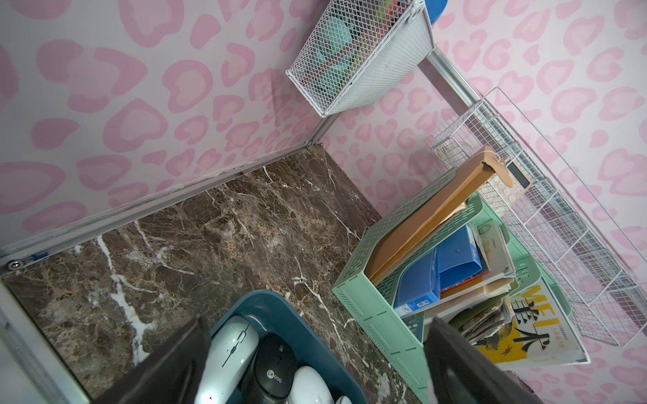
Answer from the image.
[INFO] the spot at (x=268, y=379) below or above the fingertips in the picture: Below.
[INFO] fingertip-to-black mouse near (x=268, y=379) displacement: Left by 0.06 m, then down by 0.21 m, then forward by 0.09 m.
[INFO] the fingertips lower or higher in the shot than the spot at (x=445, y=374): Higher.
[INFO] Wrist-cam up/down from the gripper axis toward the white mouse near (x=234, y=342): Down.
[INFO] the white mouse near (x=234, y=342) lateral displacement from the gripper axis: Left by 0.10 m.
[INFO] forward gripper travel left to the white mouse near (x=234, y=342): 0.11 m.
